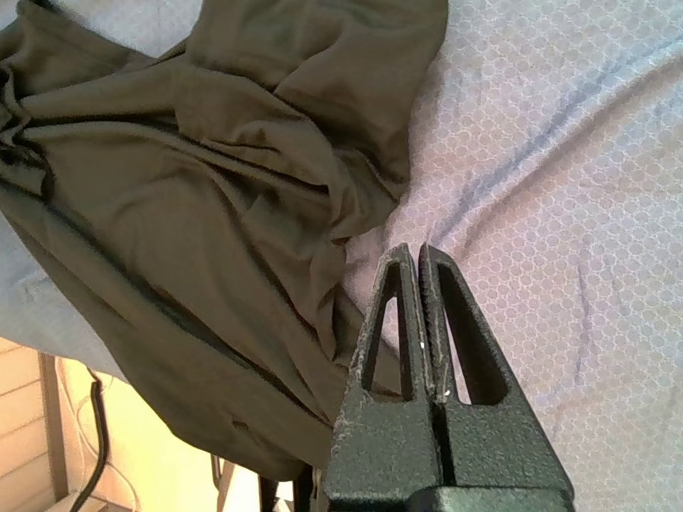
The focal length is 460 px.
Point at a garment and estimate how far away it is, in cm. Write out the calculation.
Position in the image: (185, 171)
Edges: (183, 42), (183, 438)
Apparent span = 438 - 42 = 396 px
Real span: about 32.6 cm
Distance = focal length * real span / apparent span = 460 * 32.6 / 396 = 37.9 cm
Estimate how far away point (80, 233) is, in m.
0.387
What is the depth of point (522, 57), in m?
0.264
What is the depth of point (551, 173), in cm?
26.7
